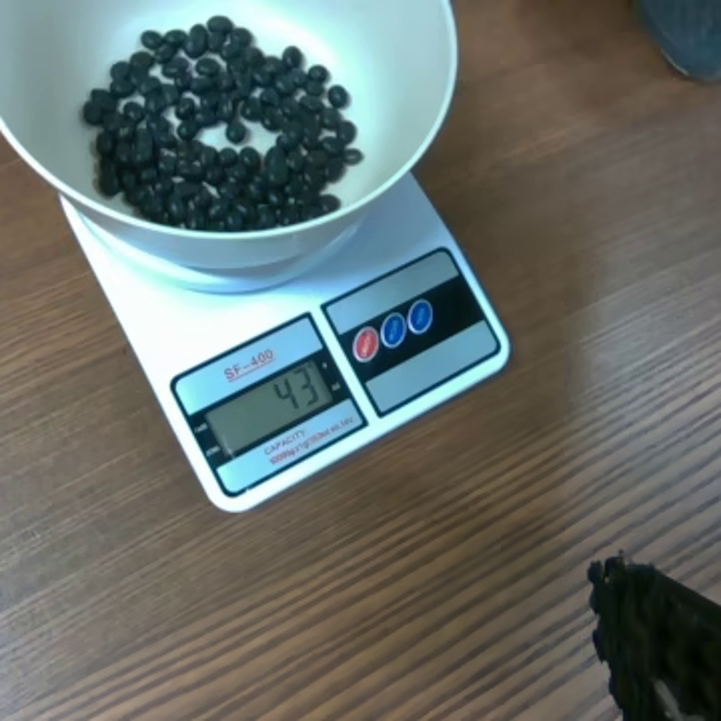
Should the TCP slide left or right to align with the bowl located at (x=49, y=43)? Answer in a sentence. To line up with the bowl located at (x=49, y=43), the gripper must shift left.
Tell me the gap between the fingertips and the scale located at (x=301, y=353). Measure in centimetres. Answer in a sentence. Measured at the fingertips, my distance to the scale located at (x=301, y=353) is 18.9 centimeters.
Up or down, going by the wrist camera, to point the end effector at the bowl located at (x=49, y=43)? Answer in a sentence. In the camera picture, the vertical way to aim at the bowl located at (x=49, y=43) is up.
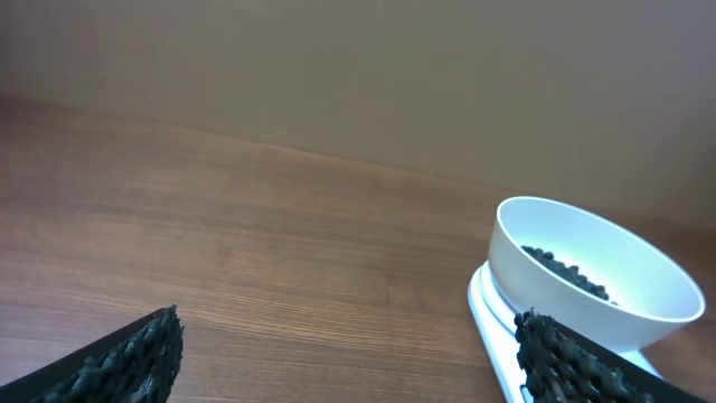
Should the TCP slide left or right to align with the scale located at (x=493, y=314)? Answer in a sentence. To line up with the scale located at (x=493, y=314), the gripper must shift right.
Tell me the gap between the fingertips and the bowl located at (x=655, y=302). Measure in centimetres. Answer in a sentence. Measured at the fingertips, my distance to the bowl located at (x=655, y=302) is 35.2 centimeters.
